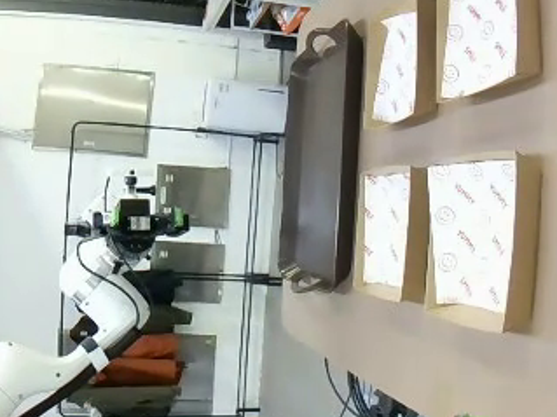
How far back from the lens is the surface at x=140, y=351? 3.917 m
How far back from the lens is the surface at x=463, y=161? 0.551 m
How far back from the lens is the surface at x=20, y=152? 4.028 m
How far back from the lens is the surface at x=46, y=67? 4.135 m
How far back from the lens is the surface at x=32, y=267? 3.980 m
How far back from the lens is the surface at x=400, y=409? 0.943 m
